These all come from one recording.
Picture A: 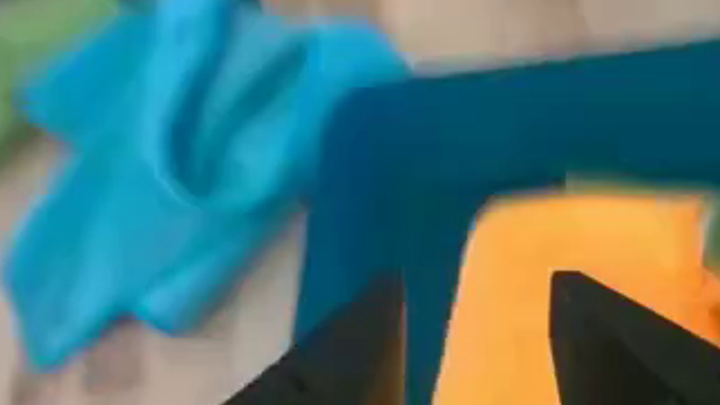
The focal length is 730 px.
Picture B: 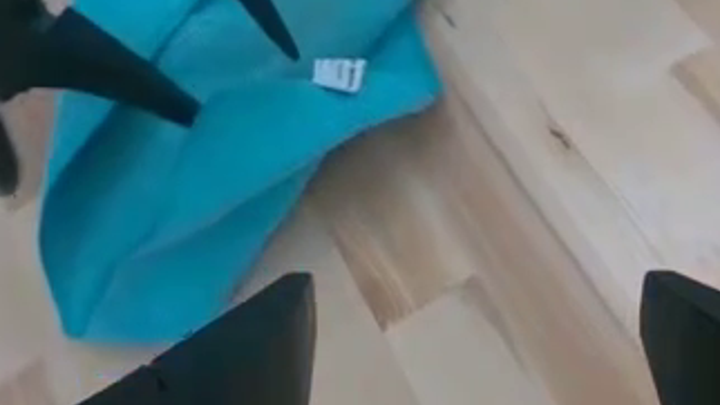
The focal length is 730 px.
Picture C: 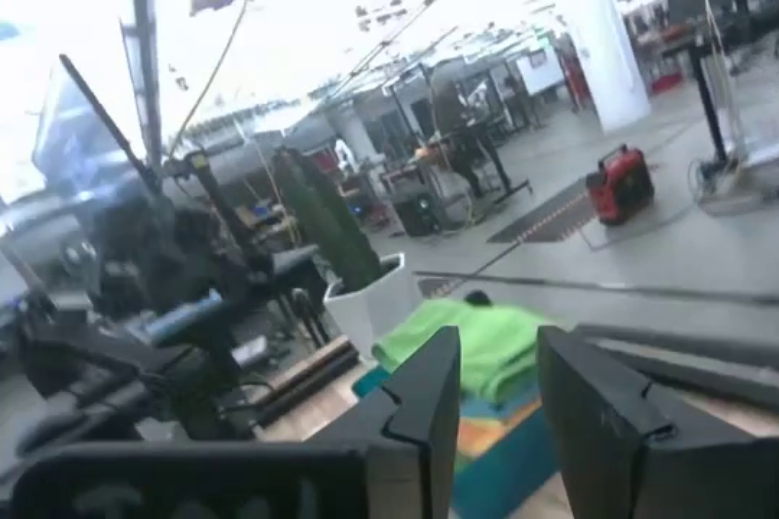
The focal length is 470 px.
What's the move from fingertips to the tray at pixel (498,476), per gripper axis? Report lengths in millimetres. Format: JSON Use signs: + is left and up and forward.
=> {"left_mm": -25, "up_mm": -227, "forward_mm": 184}
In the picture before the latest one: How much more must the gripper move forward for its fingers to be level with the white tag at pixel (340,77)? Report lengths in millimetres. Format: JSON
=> {"estimate_mm": 195}
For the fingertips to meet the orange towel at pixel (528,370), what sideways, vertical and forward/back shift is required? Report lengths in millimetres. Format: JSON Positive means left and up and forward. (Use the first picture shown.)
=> {"left_mm": -24, "up_mm": -73, "forward_mm": 82}
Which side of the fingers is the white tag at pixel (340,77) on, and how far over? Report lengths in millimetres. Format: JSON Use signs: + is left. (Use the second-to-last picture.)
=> {"left_mm": 39}
